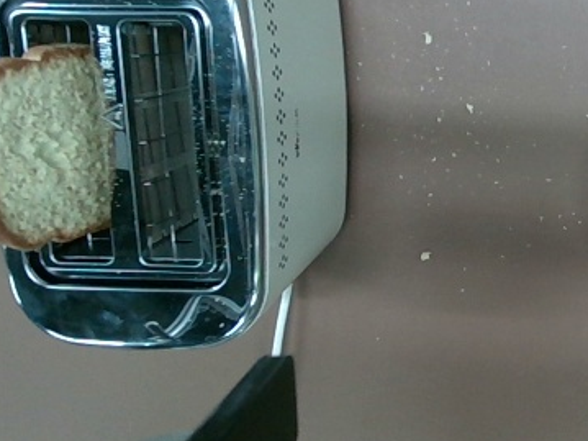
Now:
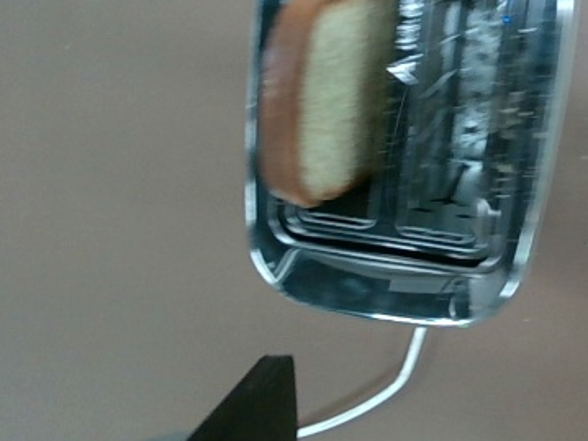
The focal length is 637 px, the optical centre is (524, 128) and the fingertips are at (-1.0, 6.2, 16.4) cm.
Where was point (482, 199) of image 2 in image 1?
[207, 224]
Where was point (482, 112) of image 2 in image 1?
[194, 146]
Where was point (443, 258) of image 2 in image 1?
[182, 283]
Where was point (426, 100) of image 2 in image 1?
[151, 143]
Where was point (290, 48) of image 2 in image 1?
out of view
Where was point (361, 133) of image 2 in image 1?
[89, 179]
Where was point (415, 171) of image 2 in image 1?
[148, 206]
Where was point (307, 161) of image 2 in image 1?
[16, 209]
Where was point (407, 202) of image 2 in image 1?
[146, 235]
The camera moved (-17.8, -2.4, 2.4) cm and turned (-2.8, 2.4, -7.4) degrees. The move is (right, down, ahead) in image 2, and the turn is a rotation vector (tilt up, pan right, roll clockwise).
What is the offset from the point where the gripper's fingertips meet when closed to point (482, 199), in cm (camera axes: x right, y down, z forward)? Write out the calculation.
In image 1: (207, 224)
Lens distortion: small
With the camera's turn undone = (207, 224) rotated by (2.8, -2.4, 7.4) degrees = (167, 150)
Disparity in x = 167 - 482 = -315 px
Pixels from centre = 167 - 524 = -357 px
Depth = (focal length * move right - pixels from centre * move ahead) / disparity = (637 * (-17.8) - (-357) * 2.4) / (-315) = (-11338.6 - (-856.8)) / (-315) = -10481.8 / (-315) = 33.3 cm
Right of the camera = (x - centre x) * depth / focal length = (482 - 524) * 33.3 / 637 = -2.2 cm
Down from the camera = (y - centre y) * depth / focal length = (199 - 128) * 33.3 / 637 = 3.7 cm
From the fingertips = (right, down, depth) - fingertips = (-2.2, 3.7, 33.3) - (-1.0, 6.2, 16.4) = (-1.2, -2.5, 16.9) cm
If I closed now, would that point be between the fingertips? no
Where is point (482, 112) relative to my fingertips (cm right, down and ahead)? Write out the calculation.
In image 1: (194, 146)
Lens distortion: small
With the camera's turn undone = (194, 146) rotated by (2.8, -2.4, 7.4) degrees = (161, 70)
Disparity in x = 161 - 482 = -321 px
Pixels from centre = 161 - 524 = -363 px
Depth = (focal length * move right - pixels from centre * move ahead) / disparity = (637 * (-17.8) - (-363) * 2.4) / (-321) = (-11338.6 - (-871.2)) / (-321) = -10467.4 / (-321) = 32.6 cm
Right of the camera = (x - centre x) * depth / focal length = (482 - 524) * 32.6 / 637 = -2.1 cm
Down from the camera = (y - centre y) * depth / focal length = (112 - 128) * 32.6 / 637 = -0.8 cm
From the fingertips = (right, down, depth) - fingertips = (-2.1, -0.8, 32.6) - (-1.0, 6.2, 16.4) = (-1.1, -7.0, 16.2) cm
If I closed now, would that point be between the fingertips? no
